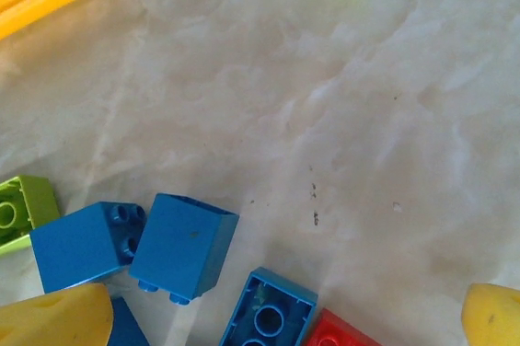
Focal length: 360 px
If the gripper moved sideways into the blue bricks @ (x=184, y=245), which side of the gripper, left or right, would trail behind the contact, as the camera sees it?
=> right
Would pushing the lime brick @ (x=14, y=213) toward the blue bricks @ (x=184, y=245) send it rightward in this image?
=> yes
